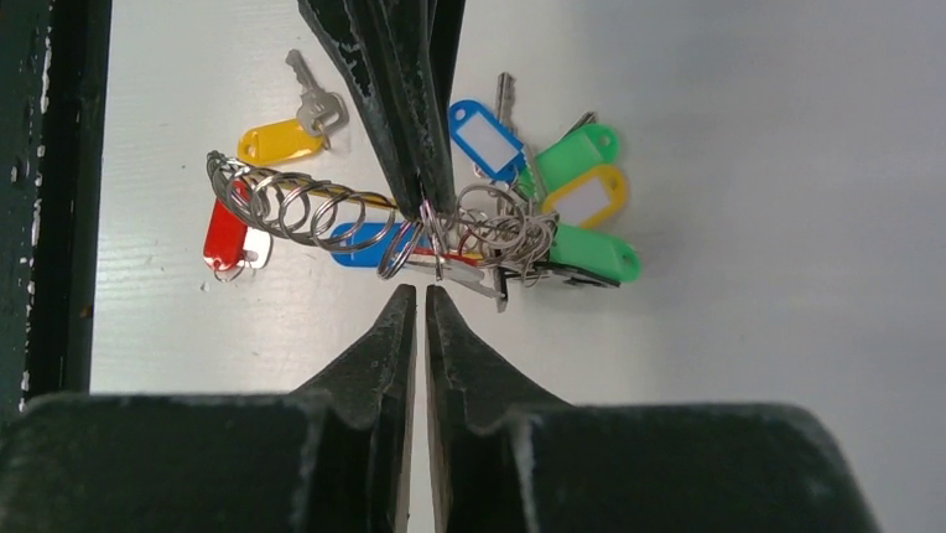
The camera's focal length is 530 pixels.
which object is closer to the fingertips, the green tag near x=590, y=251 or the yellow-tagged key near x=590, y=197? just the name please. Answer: the green tag
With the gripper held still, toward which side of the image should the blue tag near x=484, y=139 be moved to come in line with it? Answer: left
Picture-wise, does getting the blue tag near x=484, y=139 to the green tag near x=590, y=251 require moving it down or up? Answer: down
